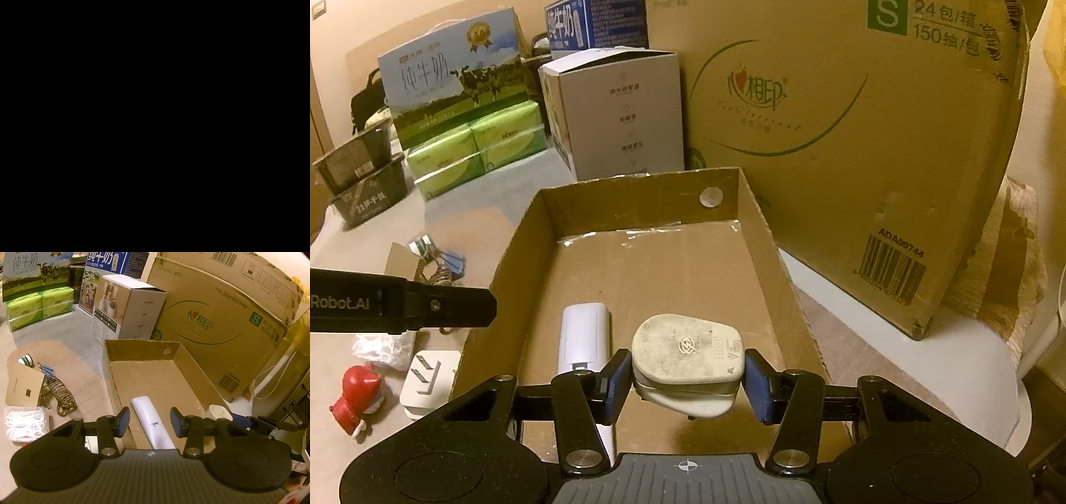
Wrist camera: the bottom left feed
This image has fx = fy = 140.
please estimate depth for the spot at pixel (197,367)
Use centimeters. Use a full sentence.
Relative to the camera, the spot at pixel (197,367) sits at a depth of 34 centimeters.

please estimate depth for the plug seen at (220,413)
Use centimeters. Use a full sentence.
Relative to the camera, the plug seen at (220,413) sits at a depth of 20 centimeters.

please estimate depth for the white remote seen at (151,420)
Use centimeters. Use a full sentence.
Relative to the camera, the white remote seen at (151,420) sits at a depth of 25 centimeters.

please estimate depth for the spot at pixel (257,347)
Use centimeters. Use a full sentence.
Relative to the camera, the spot at pixel (257,347) sits at a depth of 27 centimeters.

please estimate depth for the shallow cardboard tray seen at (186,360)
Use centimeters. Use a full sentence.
Relative to the camera, the shallow cardboard tray seen at (186,360) sits at a depth of 38 centimeters.

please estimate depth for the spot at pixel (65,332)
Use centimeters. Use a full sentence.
Relative to the camera, the spot at pixel (65,332) sits at a depth of 37 centimeters.

